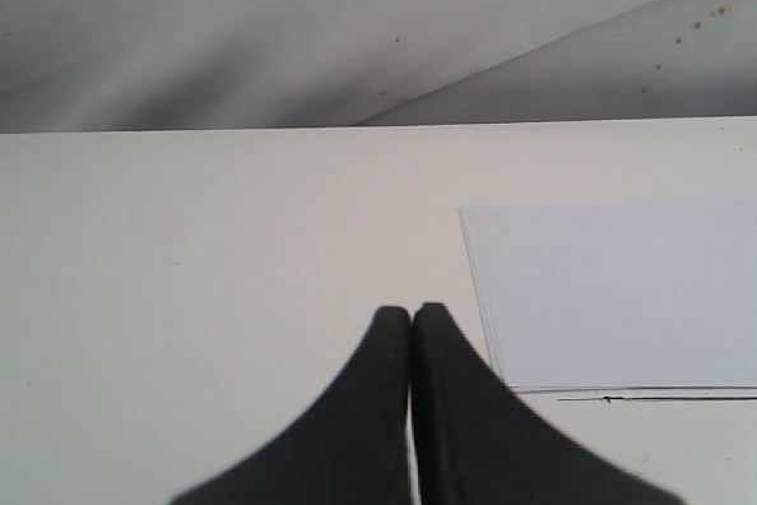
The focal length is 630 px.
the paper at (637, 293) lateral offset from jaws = Right 16.3 cm.
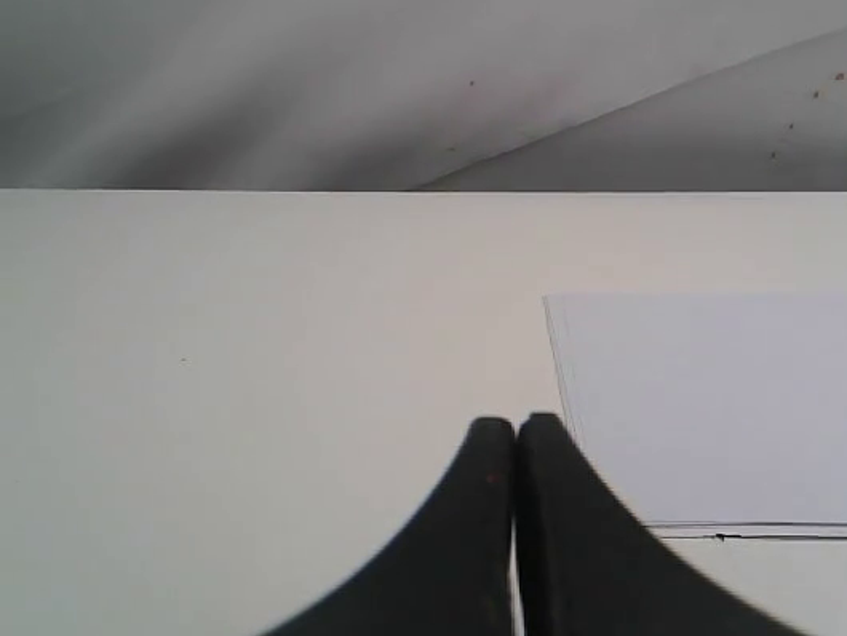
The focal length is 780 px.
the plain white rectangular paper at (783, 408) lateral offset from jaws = Right 15.6 cm.
